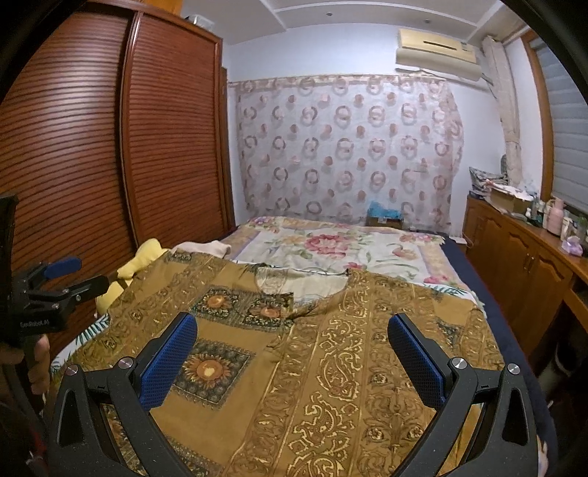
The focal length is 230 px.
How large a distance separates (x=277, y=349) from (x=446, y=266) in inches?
41.61

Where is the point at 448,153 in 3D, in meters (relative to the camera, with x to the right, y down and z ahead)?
(1.406, -0.868, 1.557)

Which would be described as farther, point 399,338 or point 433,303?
point 433,303

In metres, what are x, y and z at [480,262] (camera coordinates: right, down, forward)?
(1.565, 0.097, 1.402)

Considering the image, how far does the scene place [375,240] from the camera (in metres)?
1.27

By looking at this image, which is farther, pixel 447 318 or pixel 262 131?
pixel 262 131

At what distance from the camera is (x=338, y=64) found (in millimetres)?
1559

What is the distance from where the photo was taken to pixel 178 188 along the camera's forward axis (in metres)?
1.00

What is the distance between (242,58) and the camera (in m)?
1.75

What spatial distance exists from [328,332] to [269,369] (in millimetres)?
97

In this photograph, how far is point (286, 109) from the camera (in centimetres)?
187.4

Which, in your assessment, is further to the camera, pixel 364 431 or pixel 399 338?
pixel 364 431

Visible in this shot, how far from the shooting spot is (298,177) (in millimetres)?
2105

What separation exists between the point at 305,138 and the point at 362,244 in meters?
1.26

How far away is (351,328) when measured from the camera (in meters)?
0.30

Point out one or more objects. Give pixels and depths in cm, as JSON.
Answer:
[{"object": "shirt", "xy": [294, 352], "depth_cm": 26.9}, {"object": "bed", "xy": [342, 246], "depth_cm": 121.9}]

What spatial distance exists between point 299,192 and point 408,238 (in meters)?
1.19

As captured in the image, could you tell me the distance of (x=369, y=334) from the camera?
28.8 centimetres
